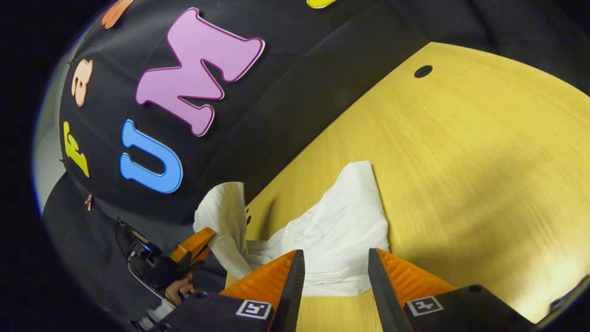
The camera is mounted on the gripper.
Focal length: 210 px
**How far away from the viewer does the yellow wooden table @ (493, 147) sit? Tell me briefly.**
The depth of the yellow wooden table @ (493, 147) is 16.9 cm.

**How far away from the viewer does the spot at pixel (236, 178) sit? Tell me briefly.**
The depth of the spot at pixel (236, 178) is 72.7 cm.

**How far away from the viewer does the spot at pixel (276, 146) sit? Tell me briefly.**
The depth of the spot at pixel (276, 146) is 64.7 cm.

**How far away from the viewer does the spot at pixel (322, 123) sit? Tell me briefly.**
The depth of the spot at pixel (322, 123) is 60.1 cm.

